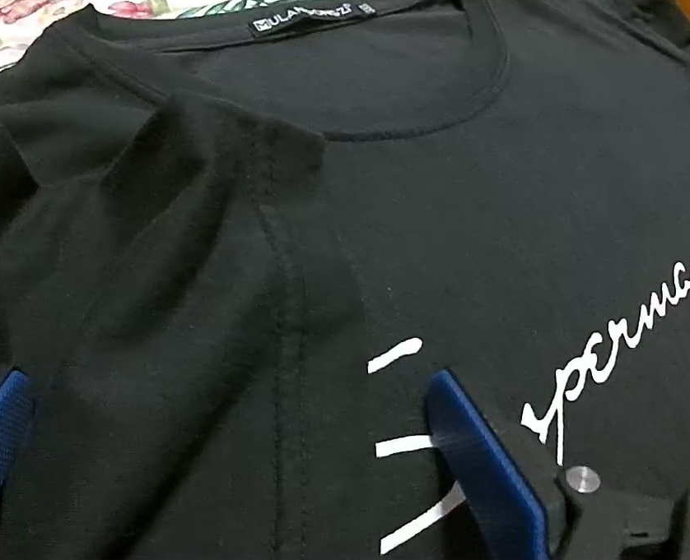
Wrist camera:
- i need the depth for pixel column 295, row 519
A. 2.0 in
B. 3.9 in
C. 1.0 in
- B.
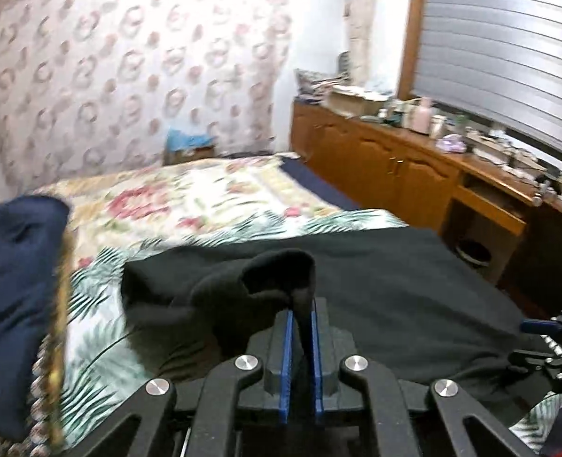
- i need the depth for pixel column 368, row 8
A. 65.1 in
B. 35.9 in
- A.
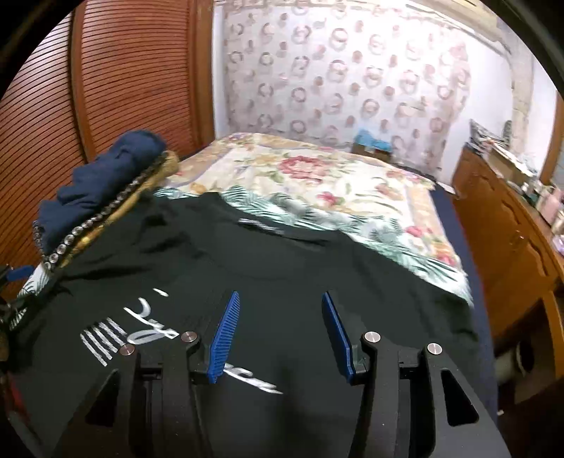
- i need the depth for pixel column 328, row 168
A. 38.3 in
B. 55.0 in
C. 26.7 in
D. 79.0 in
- A.
